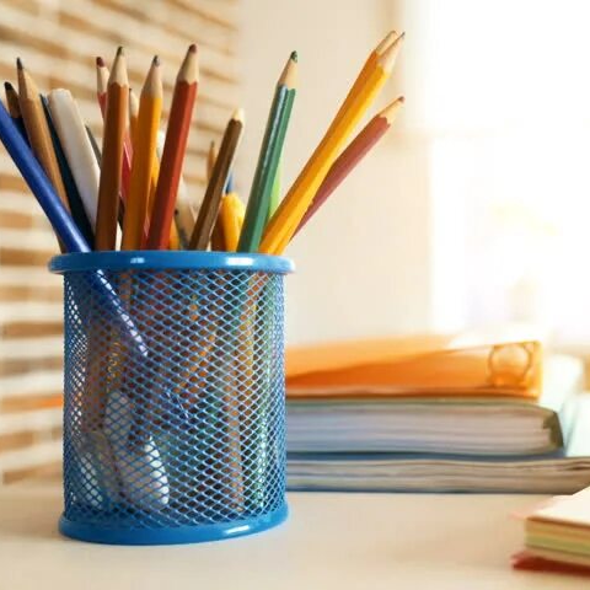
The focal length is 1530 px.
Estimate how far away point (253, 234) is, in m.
0.538
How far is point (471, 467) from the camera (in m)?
0.592
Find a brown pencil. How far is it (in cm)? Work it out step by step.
Location: (172, 153)
Opposite edges: (155, 248), (194, 44)
Size in pixels = sqrt((194 - 155)^2 + (248 - 44)^2) = 208 px
Real size ≈ 7.0 cm
Depth = focal length * real size / size in pixels = 1530 * 7.0 / 208 = 51.5 cm
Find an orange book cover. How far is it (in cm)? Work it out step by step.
Location: (420, 366)
Opposite edges: (285, 371), (541, 359)
Size in pixels = sqrt((541 - 285)^2 + (371 - 359)^2) = 256 px
Real size ≈ 10.4 cm
Depth = focal length * real size / size in pixels = 1530 * 10.4 / 256 = 62.2 cm
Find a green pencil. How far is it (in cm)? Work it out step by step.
Location: (268, 160)
Opposite edges: (246, 251), (295, 52)
Size in pixels = sqrt((295 - 246)^2 + (251 - 52)^2) = 205 px
Real size ≈ 7.2 cm
Depth = focal length * real size / size in pixels = 1530 * 7.2 / 205 = 53.7 cm
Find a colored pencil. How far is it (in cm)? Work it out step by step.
Location: (326, 153)
Opposite edges: (264, 251), (402, 35)
Size in pixels = sqrt((402 - 264)^2 + (251 - 35)^2) = 256 px
Real size ≈ 9.0 cm
Depth = focal length * real size / size in pixels = 1530 * 9.0 / 256 = 53.8 cm
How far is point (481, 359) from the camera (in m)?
0.623
